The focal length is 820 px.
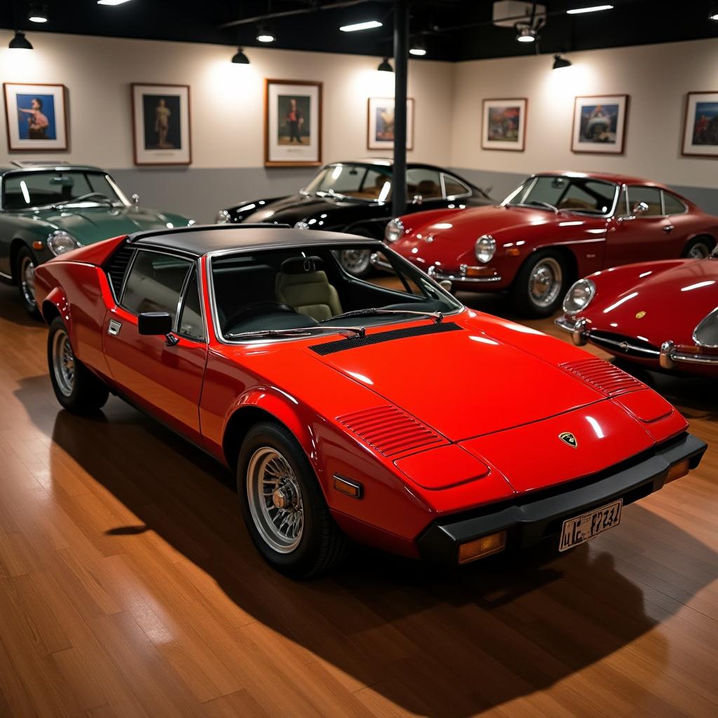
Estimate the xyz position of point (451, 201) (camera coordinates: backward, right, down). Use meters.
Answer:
(-10.59, 1.20, -2.03)

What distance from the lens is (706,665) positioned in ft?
8.98

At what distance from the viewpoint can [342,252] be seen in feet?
31.7

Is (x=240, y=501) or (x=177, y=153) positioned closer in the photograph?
(x=240, y=501)

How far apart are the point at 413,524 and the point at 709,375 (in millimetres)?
3202

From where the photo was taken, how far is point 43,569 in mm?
3330

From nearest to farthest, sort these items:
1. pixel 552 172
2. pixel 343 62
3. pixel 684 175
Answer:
pixel 552 172
pixel 684 175
pixel 343 62

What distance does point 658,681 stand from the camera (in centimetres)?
264

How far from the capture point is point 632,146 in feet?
41.6

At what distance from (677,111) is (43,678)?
11855 millimetres

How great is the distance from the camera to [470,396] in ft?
10.4

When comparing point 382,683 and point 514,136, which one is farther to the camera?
point 514,136

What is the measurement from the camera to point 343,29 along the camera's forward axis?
12.4 m

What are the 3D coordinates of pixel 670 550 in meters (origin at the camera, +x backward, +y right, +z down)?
(-3.54, 1.34, 0.83)

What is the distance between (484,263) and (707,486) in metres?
3.90

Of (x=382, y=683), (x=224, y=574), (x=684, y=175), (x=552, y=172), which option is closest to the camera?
(x=382, y=683)

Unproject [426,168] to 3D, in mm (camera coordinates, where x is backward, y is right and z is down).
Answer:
(-10664, 879, -2472)

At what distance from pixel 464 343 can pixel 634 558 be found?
1.16 m

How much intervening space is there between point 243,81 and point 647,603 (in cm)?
1215

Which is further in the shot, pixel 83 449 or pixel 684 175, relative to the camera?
pixel 684 175

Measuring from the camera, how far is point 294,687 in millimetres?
2607

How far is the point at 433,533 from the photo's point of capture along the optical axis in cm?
262

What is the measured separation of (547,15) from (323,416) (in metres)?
10.6
